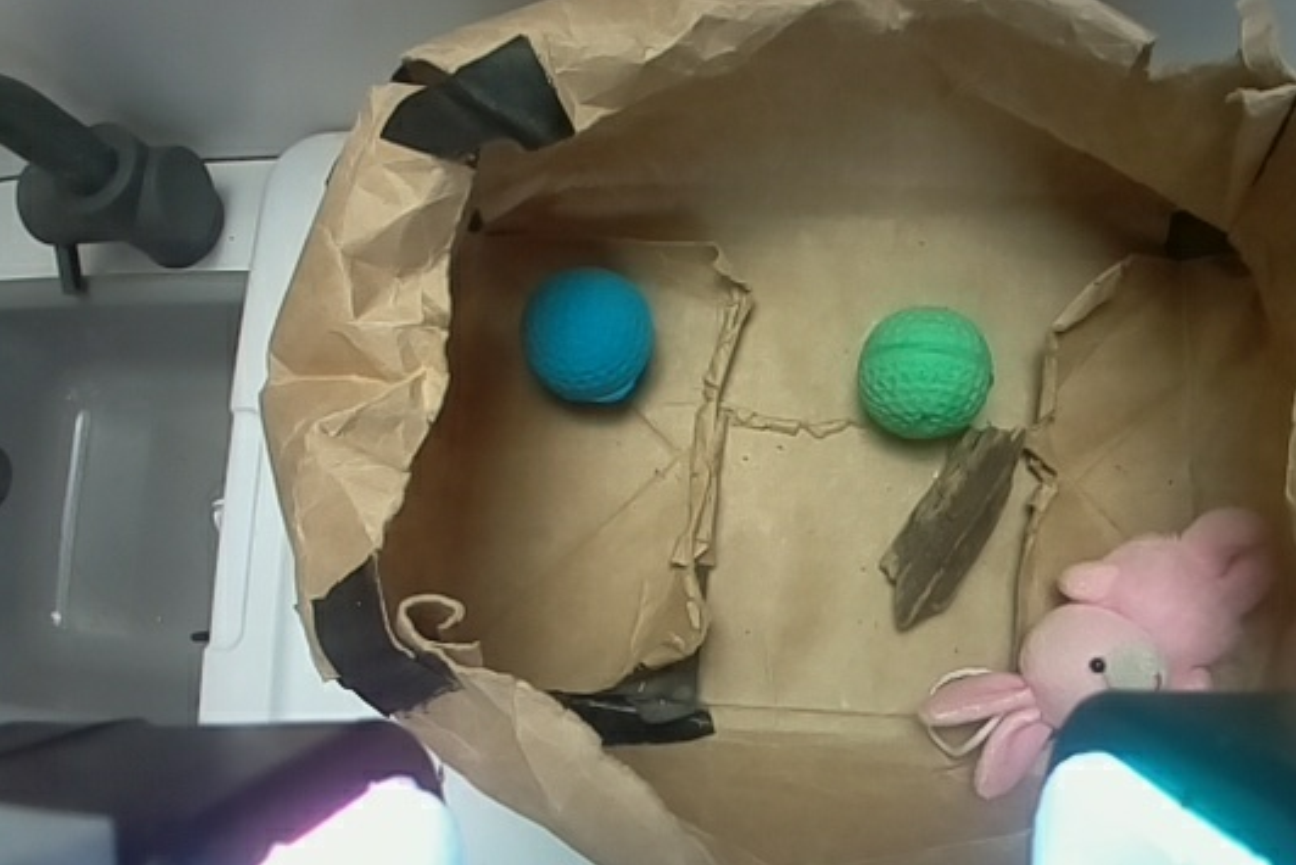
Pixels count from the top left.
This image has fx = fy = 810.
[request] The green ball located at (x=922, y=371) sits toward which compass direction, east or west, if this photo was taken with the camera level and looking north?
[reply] east
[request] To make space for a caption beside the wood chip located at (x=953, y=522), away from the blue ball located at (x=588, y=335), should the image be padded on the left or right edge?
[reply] right
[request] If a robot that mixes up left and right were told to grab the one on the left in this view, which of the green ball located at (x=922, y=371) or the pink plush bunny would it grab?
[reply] the pink plush bunny
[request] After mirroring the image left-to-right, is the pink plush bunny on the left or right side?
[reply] left
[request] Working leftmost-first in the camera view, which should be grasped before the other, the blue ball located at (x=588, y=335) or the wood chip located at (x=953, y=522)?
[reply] the blue ball
